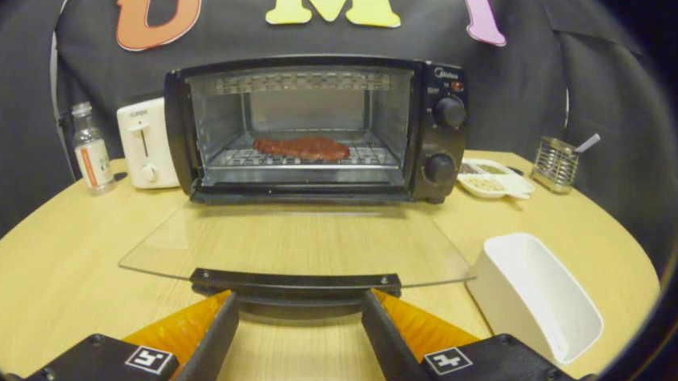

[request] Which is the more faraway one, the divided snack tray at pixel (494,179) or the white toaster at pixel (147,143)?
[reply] divided snack tray
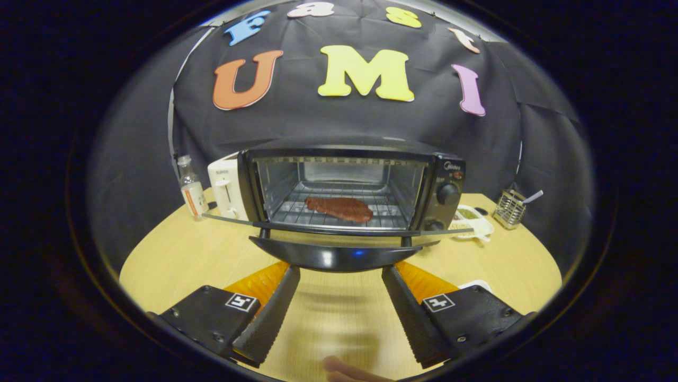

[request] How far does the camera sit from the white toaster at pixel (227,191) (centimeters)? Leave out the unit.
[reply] 30.2
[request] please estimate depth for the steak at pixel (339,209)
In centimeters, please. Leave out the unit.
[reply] 30.4
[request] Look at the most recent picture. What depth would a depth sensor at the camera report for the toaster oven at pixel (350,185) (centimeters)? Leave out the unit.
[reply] 45.4
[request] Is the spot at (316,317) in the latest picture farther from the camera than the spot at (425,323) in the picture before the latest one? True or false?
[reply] True.
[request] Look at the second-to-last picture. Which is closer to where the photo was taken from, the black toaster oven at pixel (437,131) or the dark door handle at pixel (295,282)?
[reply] dark door handle
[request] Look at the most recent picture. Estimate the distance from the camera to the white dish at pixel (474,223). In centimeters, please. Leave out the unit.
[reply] 33.3
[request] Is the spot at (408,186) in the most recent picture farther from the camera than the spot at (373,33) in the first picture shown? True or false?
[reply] False.
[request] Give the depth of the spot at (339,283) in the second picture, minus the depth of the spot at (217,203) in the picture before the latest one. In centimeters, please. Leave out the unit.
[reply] -9.0
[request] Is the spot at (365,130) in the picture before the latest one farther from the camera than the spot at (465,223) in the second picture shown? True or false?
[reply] True.
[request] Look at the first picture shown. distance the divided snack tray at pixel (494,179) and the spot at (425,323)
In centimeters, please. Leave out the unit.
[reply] 38.0
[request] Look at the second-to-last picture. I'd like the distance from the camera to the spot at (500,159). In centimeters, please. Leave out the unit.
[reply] 55.5
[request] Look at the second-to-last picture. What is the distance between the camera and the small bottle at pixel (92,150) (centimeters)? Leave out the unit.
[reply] 28.3
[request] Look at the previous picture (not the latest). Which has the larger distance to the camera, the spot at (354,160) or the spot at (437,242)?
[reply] spot at (354,160)
